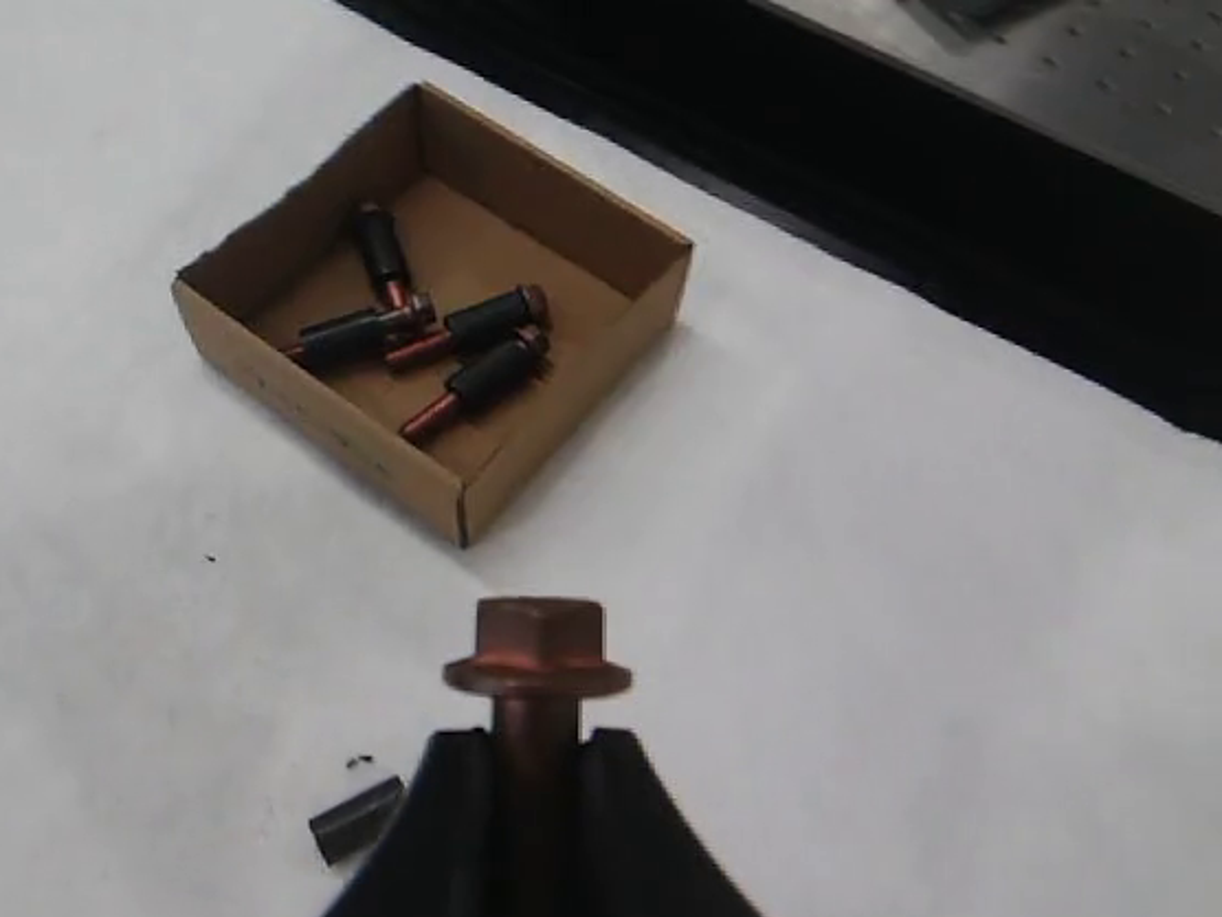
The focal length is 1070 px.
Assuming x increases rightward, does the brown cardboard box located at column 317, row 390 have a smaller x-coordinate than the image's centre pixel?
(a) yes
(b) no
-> (a)
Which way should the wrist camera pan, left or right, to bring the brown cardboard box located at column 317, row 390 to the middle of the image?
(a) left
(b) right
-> (a)
